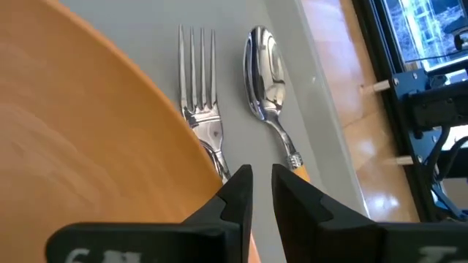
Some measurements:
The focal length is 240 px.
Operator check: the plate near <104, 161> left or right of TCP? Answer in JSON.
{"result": "left"}
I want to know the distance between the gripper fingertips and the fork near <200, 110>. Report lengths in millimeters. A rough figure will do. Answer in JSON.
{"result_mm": 47}
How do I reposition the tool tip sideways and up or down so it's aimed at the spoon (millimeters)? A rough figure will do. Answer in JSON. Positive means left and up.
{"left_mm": -8, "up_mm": 40}
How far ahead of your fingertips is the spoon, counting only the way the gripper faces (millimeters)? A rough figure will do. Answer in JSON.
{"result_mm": 63}
